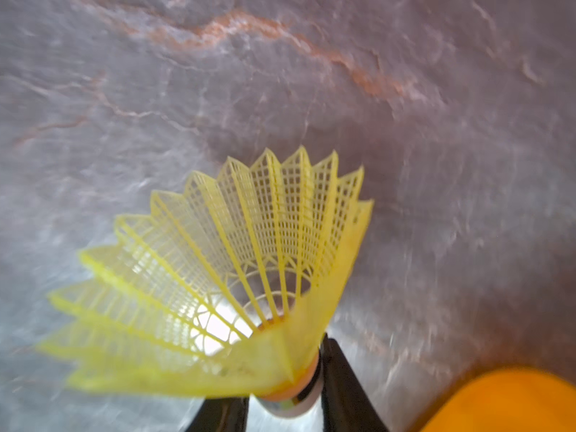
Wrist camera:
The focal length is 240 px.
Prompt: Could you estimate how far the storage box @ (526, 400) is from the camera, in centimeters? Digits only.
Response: 10.4

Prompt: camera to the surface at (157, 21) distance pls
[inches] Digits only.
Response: 3.5

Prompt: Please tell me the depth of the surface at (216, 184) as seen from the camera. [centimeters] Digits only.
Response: 10.1

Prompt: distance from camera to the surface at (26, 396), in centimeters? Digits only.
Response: 11.2

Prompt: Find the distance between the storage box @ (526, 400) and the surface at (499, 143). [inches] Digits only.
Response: 4.1

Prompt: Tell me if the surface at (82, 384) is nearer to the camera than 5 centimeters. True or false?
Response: False.

